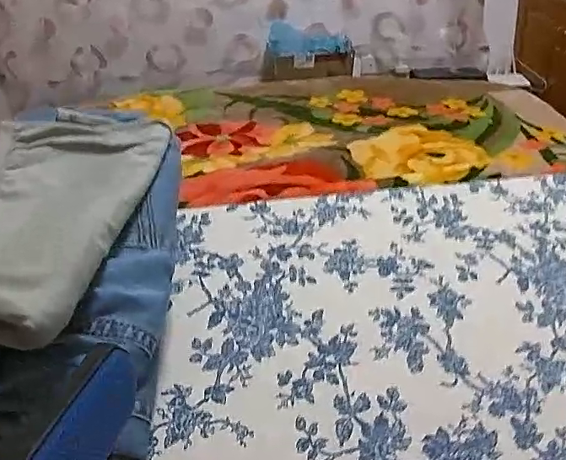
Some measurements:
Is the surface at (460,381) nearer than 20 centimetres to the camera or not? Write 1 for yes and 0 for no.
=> 0
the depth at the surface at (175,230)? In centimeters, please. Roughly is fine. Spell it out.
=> thirty-five centimetres
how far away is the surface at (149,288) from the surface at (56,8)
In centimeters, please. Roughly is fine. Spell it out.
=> two hundred two centimetres
